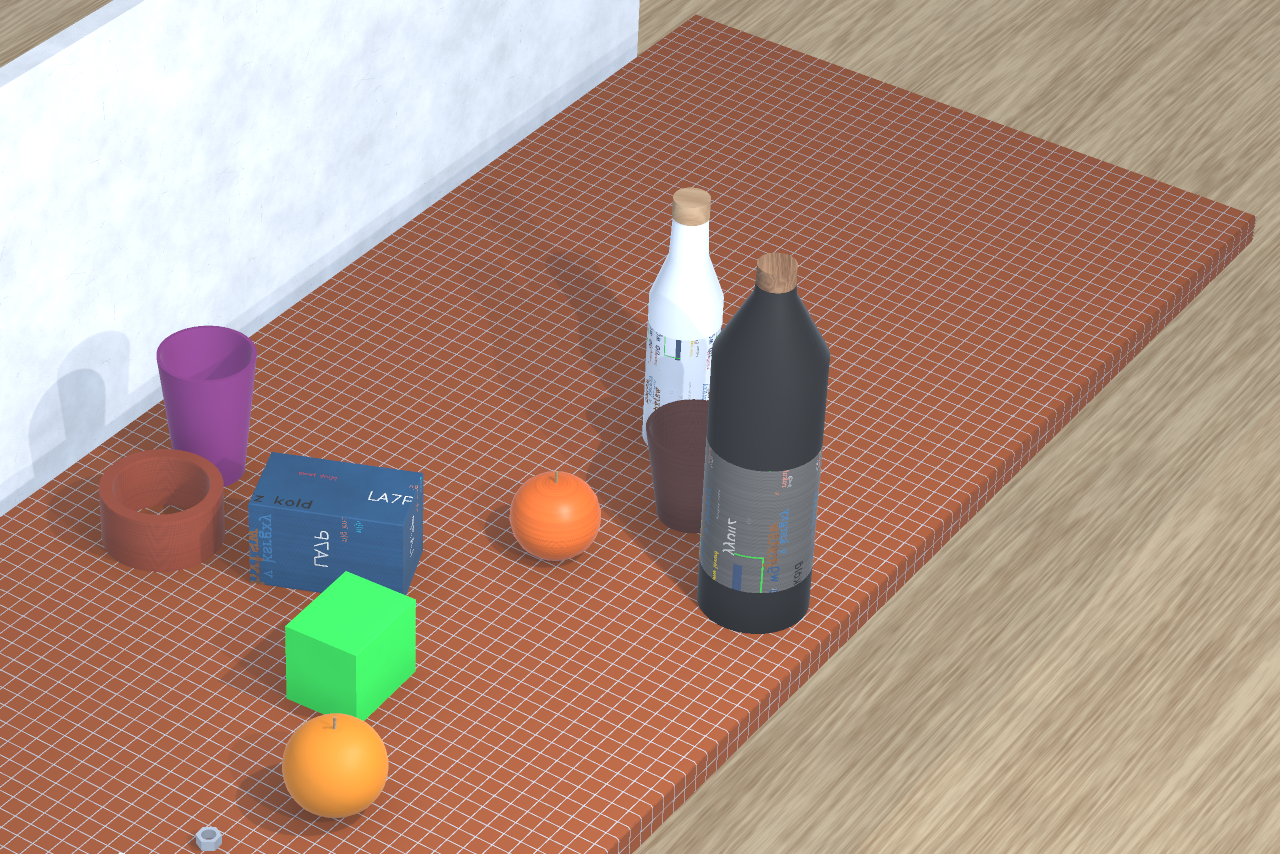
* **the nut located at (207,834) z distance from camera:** 2.65 meters
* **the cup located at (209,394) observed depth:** 2.92 meters
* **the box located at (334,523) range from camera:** 2.84 meters
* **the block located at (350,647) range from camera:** 2.72 meters
